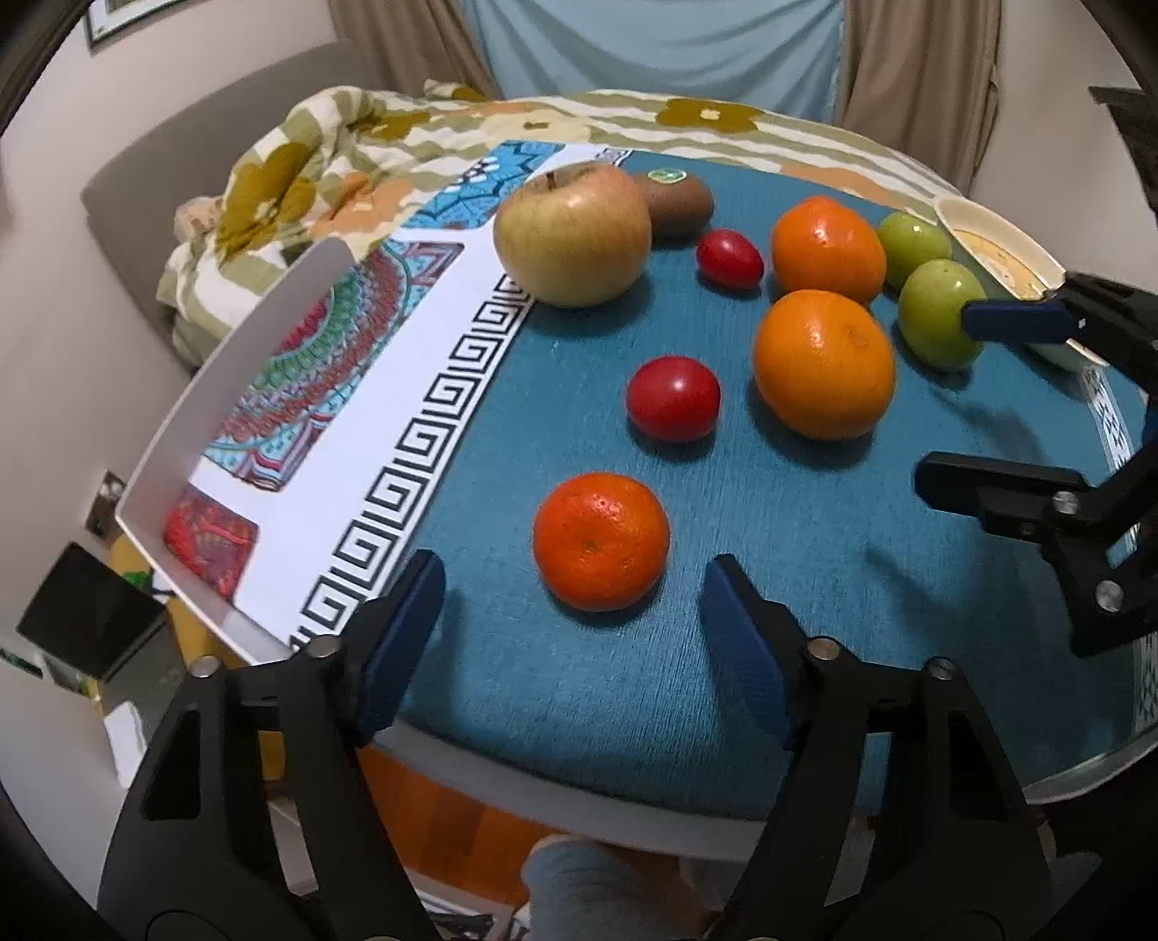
Query: Could you tell me whether the large orange @ [601, 537] would fit into a gap 59mm wide? Yes or no?
Result: yes
Query: Ignore everything else; how wide is the red cherry tomato @ [673, 393]?
Result: 32mm
Query: What's the 3D distance the flowered blanket @ [355, 161] to the red cherry tomato @ [673, 393]?
Result: 1020mm
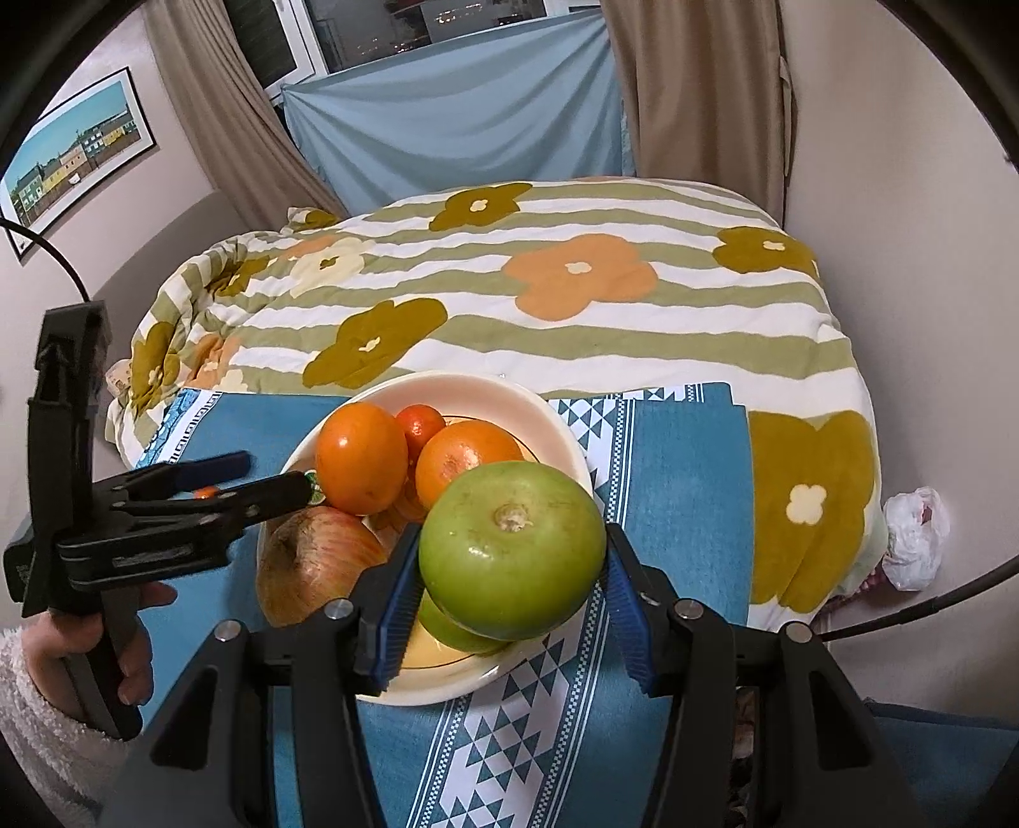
Query: Could you tell me whether the green apple @ [511, 553] would fit into a gap 20mm wide? Yes or no?
Result: no
